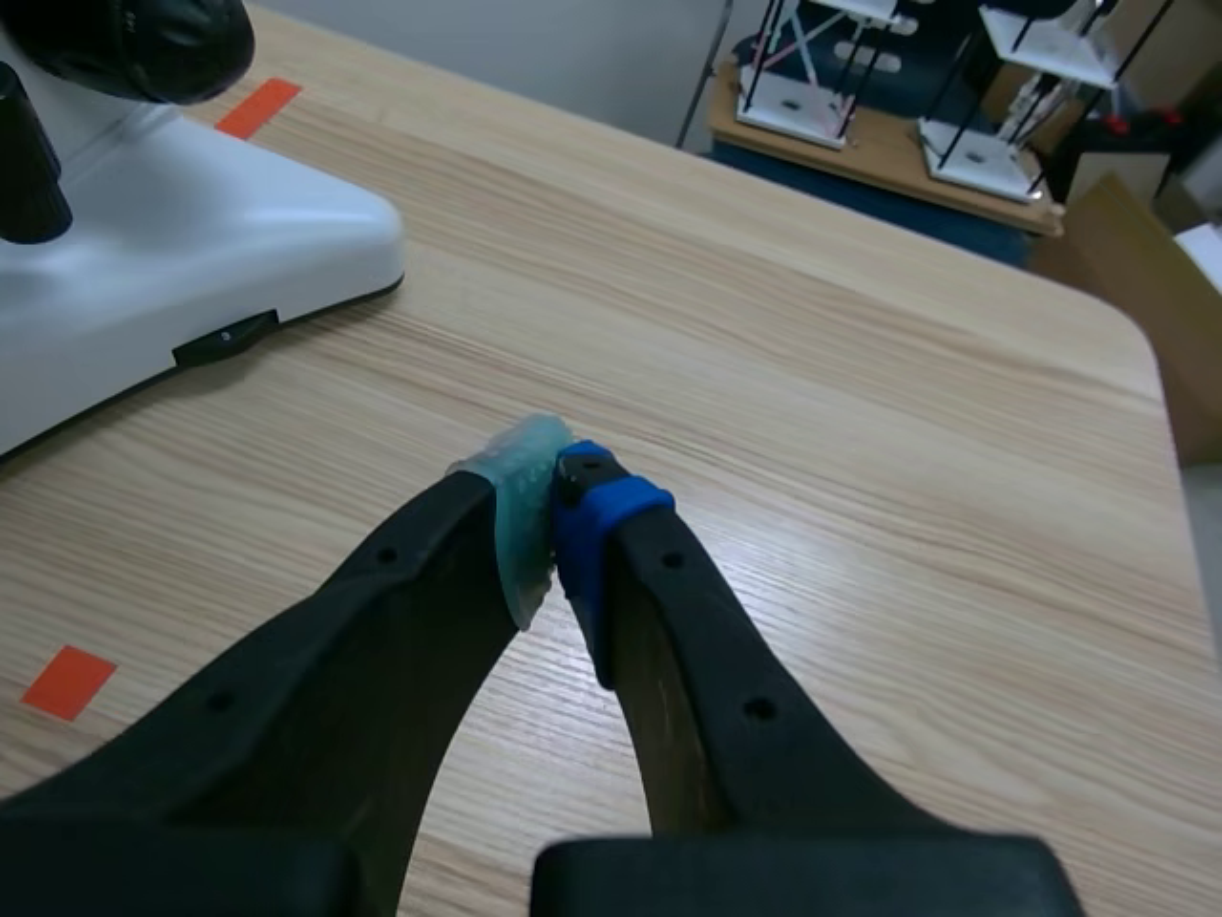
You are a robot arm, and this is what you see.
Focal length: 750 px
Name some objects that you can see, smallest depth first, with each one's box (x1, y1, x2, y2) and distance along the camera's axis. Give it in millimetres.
- red tape: [21, 646, 116, 720], 241 mm
- white machine: [0, 17, 405, 457], 273 mm
- wooden board: [0, 10, 1222, 917], 363 mm
- red tape: [216, 78, 302, 139], 427 mm
- white metal stand: [918, 0, 1174, 203], 956 mm
- white metal stand: [737, 0, 913, 149], 1060 mm
- wooden board: [708, 63, 1062, 235], 1062 mm
- cardboard box: [1029, 176, 1222, 466], 1353 mm

